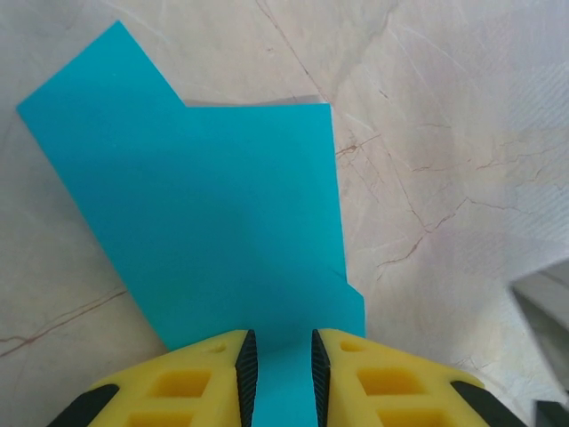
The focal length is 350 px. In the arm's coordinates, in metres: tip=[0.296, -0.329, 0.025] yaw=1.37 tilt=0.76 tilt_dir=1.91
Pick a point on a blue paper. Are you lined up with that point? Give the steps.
Blue paper: at (210, 205)
Spot straight below the gripper: (269, 339)
Offset right in the image ≈ -0.017 m
Offset up in the image ≈ 0.038 m
Image right, in the arm's axes = (cos(yaw), sin(yaw)) = (cos(1.37), sin(1.37)) = (0.199, 0.980)
Image up, in the arm's axes = (-sin(yaw), cos(yaw)) = (-0.980, 0.199)
Move = offset right * image right + offset up * image up = -0.017 * (0.199, 0.980) + 0.038 * (-0.980, 0.199) = (-0.041, -0.009) m
Goal = tip + move = (0.296, -0.329) + (-0.041, -0.009) = (0.255, -0.338) m
Length of the move = sqrt((-0.041)^2 + (-0.009)^2) = 0.042 m
Lined up (within 0.02 m)? 0.042 >= 0.02, so no
